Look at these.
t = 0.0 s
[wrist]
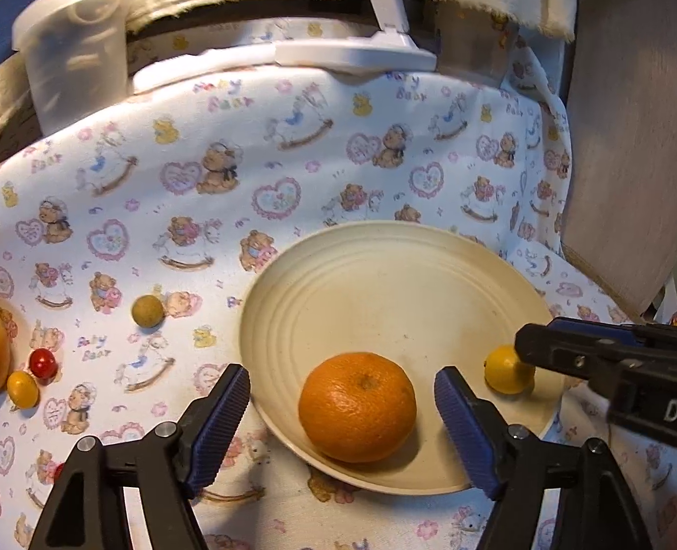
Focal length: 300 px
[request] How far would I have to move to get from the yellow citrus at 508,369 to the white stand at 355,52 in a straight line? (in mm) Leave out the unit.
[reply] 208
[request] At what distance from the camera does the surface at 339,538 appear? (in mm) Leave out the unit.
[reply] 97
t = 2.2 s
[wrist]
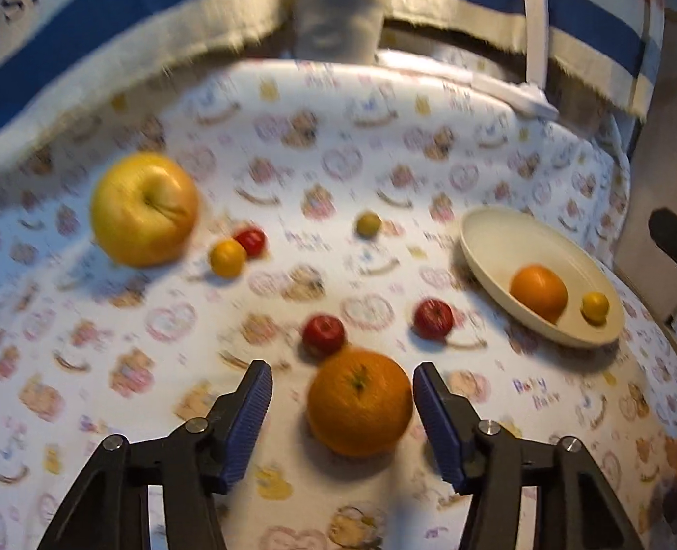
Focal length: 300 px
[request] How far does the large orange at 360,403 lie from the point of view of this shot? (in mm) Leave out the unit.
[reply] 112
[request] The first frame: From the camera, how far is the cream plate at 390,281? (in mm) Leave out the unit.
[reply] 216
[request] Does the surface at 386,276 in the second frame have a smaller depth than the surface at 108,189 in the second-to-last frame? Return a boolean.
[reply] false
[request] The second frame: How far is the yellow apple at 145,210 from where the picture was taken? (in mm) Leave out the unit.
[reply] 173
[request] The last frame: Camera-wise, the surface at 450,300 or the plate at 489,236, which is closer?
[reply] surface at 450,300
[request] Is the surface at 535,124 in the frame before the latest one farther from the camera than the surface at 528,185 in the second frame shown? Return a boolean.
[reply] false
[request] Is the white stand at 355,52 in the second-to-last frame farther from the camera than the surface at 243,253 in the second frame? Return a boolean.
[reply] false
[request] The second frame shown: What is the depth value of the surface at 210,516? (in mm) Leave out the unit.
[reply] 44
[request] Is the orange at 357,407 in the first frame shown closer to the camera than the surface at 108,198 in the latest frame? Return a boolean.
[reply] true
